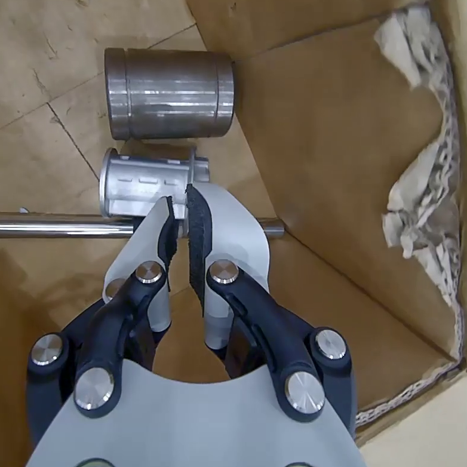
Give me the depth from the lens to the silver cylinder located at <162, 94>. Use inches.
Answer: 6.0 inches
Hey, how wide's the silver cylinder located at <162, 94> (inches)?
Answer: 1.9 inches
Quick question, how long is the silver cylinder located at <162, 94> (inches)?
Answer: 2.7 inches
